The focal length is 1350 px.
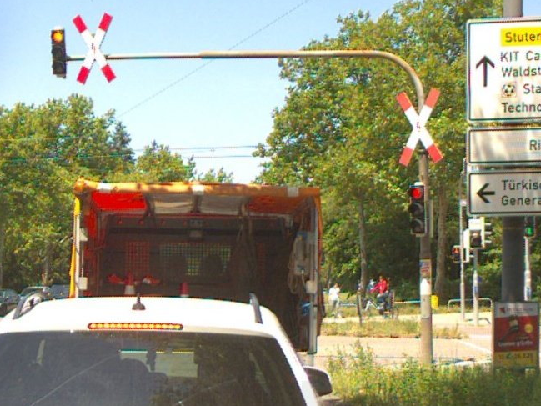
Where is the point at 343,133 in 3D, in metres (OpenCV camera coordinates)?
(3.52, -3.20, 66.25)

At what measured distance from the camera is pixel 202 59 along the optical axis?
2523 cm

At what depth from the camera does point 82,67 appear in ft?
83.1

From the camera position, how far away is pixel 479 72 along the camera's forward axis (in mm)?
18988

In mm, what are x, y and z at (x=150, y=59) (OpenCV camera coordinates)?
(-2280, -2577, 25519)

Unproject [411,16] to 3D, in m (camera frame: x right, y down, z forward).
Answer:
(6.45, -8.20, 63.50)

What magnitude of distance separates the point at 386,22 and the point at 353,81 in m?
10.1

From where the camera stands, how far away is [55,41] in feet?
84.2

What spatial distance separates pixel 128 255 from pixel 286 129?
54827 millimetres

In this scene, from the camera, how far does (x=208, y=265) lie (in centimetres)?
1507

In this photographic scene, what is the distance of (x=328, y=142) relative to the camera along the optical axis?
69.8 meters

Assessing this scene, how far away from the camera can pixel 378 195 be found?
2794 inches

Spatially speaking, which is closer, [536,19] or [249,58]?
[536,19]

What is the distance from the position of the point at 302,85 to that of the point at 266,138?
3753 millimetres

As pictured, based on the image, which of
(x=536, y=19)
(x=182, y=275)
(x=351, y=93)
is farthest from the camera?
(x=351, y=93)

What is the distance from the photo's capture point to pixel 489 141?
1891cm

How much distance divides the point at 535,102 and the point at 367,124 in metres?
49.5

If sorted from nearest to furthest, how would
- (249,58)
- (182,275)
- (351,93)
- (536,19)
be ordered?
(182,275) → (536,19) → (249,58) → (351,93)

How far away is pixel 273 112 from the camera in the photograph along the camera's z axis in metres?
69.4

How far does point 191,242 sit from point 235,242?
496 millimetres

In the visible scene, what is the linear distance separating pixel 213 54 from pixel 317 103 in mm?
44713

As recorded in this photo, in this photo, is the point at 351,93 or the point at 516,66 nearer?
the point at 516,66

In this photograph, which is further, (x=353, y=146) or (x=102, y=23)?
(x=353, y=146)
